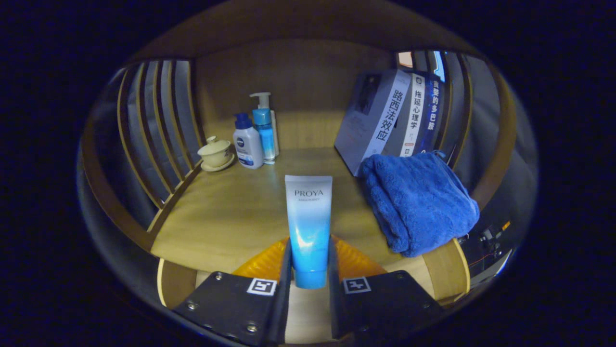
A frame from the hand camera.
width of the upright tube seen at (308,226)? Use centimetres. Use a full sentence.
To grasp the upright tube seen at (308,226), the gripper must open about 3.4cm.

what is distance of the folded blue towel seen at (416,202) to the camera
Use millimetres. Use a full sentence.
The folded blue towel seen at (416,202) appears at a camera distance of 156mm.

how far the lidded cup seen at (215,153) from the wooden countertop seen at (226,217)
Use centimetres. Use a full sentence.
The segment joining the lidded cup seen at (215,153) and the wooden countertop seen at (226,217) has a length of 17.4cm.

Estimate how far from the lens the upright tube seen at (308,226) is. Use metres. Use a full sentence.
The estimated depth of the upright tube seen at (308,226) from the camera is 0.121m.

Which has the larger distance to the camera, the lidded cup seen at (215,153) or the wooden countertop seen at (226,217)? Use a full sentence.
Between the lidded cup seen at (215,153) and the wooden countertop seen at (226,217), the one lying at greater depth is the lidded cup.

